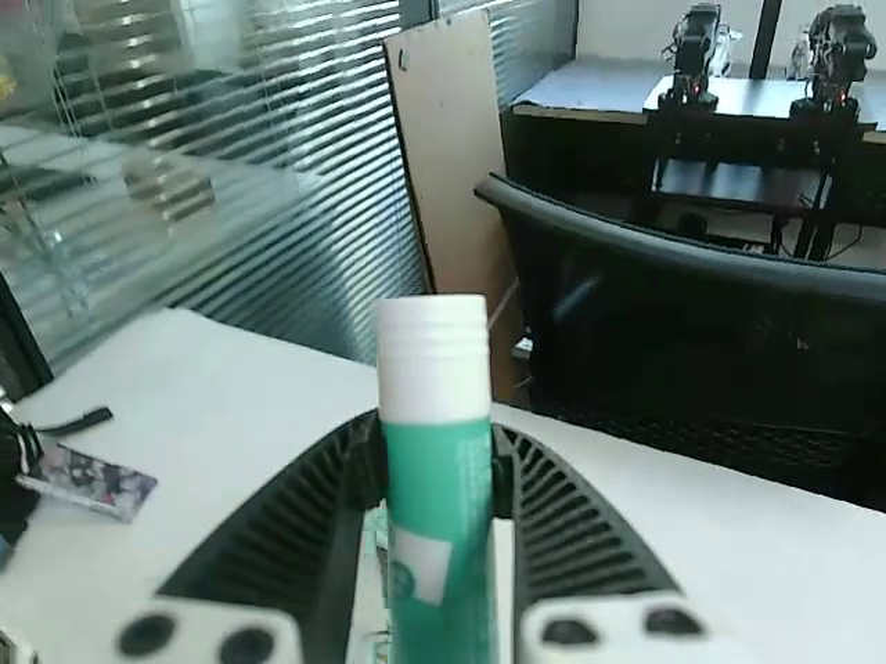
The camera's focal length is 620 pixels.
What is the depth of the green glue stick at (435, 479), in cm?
12.5
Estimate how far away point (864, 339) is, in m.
0.53
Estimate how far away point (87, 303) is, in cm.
76.1
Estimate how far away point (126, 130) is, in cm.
75.2
